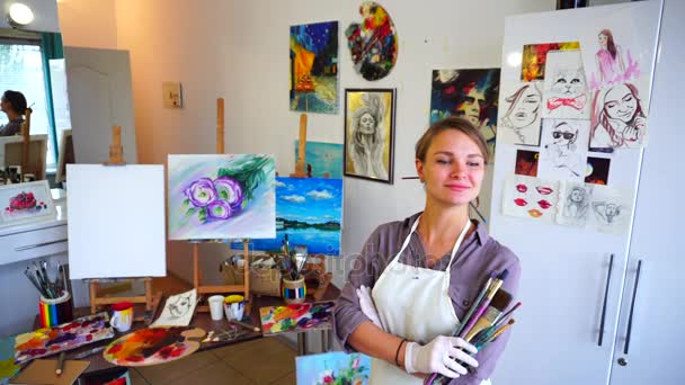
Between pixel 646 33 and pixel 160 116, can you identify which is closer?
pixel 646 33

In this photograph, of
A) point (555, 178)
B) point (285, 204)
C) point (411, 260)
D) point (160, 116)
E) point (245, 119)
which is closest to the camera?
point (411, 260)

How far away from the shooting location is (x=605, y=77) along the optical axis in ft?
4.20

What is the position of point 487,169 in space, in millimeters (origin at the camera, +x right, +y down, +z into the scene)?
(599, -96, 1908)

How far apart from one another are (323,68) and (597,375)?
1.87 m

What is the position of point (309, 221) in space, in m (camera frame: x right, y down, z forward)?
(-0.17, 0.14, 2.30)

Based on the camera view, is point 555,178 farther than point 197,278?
No

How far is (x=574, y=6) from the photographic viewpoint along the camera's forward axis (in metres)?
1.39

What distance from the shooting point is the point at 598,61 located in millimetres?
1285

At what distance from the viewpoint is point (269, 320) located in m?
1.88

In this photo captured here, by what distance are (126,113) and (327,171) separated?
1.97 m

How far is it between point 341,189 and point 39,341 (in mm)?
1371

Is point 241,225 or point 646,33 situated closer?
point 646,33

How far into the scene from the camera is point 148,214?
1954 mm

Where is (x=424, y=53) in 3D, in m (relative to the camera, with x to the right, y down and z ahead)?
(0.36, -0.62, 2.06)

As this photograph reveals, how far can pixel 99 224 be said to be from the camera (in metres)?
1.91

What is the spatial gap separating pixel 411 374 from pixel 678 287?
2.56 ft

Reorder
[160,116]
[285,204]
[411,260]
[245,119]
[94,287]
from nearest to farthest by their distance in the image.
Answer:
[411,260] → [94,287] → [285,204] → [245,119] → [160,116]

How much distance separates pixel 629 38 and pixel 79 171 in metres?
1.99

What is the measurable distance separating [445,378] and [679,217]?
78cm

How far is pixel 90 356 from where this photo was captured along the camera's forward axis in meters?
1.63

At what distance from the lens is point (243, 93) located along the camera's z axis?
3068 millimetres

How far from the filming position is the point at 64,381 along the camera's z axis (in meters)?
1.49
